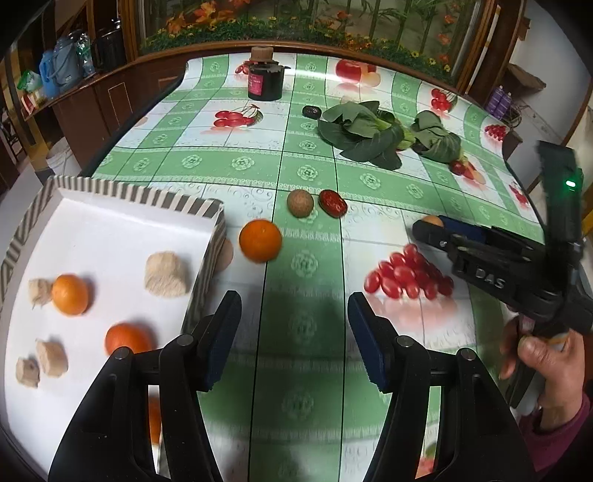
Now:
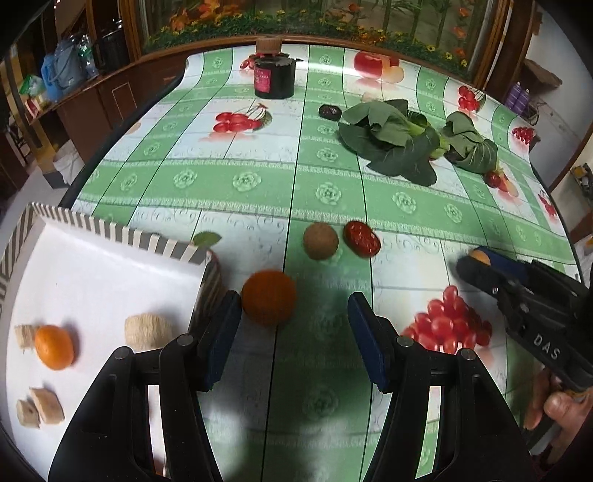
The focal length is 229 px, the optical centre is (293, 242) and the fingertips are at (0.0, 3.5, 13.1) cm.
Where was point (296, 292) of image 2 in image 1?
[282, 239]
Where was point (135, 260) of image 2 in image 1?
[154, 221]
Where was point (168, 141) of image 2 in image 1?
[174, 132]
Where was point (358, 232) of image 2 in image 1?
[329, 197]
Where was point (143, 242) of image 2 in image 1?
[166, 201]
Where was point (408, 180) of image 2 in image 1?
[375, 165]
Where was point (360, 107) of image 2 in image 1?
[337, 107]
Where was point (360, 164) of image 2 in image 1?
[334, 152]
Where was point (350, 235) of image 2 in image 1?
[323, 200]
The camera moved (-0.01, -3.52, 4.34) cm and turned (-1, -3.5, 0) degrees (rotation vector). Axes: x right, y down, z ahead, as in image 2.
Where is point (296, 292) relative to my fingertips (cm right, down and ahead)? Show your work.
Match in image 1: (282, 239)
Lens distortion: small
Corrected for the turn = (282, 239) rotated by (1, 3.5, 0) degrees = (296, 235)
Parallax in y = 235 - 292 = -57 px
Pixels from centre = 235 - 242 = -7 px
Depth = (focal length × move down - pixels from centre × move ahead) / parallax = (229 × (-3.52) - (-7) × 4.34) / (-57) = (-806.08 - (-30.38)) / (-57) = -775.7 / (-57) = 13.6 cm
Right of the camera = (x - centre x) × depth / focal length = (296 - 293) × 13.6 / 229 = 0.2 cm
Down from the camera = (y - centre y) × depth / focal length = (292 - 242) × 13.6 / 229 = 3.0 cm
Offset = (right, down, depth) - fingertips = (0.2, 3.0, 13.6) - (0.0, 3.5, 13.1) = (0.2, -0.5, 0.5) cm
Would the fingertips close on that exact spot? maybe
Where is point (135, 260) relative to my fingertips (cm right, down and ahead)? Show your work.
Match in image 1: (154, 221)
Lens distortion: too large to triangulate
Depth ≈ 12.9 cm
Right of the camera ≈ -10.8 cm
Down from the camera ≈ 1.2 cm
Offset = (right, down, depth) - fingertips = (-10.8, 1.2, 12.9) - (0.0, 3.5, 13.1) = (-10.8, -2.3, -0.2) cm
Would the fingertips close on that exact spot? no
